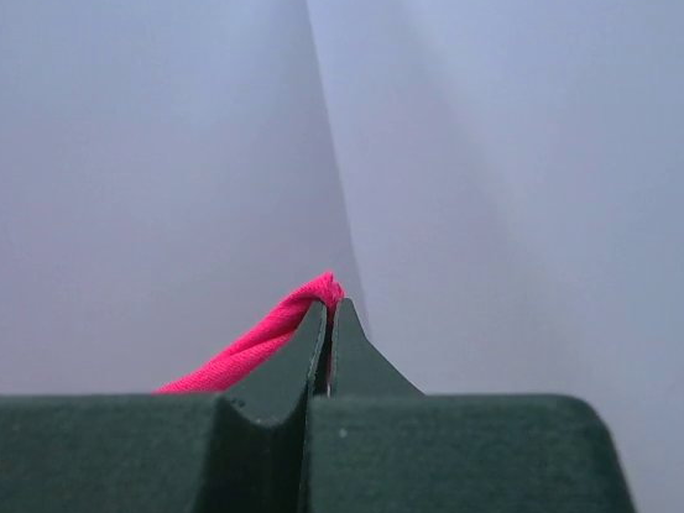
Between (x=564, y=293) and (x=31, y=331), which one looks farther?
(x=31, y=331)

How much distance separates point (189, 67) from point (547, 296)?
0.520 metres

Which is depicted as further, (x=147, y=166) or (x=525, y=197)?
(x=147, y=166)

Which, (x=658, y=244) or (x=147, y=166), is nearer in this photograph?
(x=658, y=244)

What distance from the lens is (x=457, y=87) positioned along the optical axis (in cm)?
47.6

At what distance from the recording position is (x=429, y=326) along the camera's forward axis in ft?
2.107

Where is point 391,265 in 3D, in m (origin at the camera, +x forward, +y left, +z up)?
(0.686, -0.070, -0.012)

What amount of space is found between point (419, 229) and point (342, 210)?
0.190 m

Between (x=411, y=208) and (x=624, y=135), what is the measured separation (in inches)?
11.30

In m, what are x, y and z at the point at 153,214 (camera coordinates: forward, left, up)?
(0.673, 0.258, 0.058)

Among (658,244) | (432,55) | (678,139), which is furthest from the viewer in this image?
(432,55)

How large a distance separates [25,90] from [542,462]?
0.709 m

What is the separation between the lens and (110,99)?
617mm

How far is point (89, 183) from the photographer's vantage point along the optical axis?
2.082ft

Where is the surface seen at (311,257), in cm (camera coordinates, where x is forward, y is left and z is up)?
(76.3, 4.8, -0.2)

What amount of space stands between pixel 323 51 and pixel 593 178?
1.451 feet

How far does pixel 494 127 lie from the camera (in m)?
0.448

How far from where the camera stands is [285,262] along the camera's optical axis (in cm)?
75.1

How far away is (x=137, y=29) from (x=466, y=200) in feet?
1.501

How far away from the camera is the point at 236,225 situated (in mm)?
715

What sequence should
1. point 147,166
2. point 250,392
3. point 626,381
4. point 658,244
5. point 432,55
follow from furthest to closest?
1. point 147,166
2. point 432,55
3. point 626,381
4. point 658,244
5. point 250,392

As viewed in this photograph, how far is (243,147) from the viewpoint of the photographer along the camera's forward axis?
0.691m

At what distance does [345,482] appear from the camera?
0.032 metres
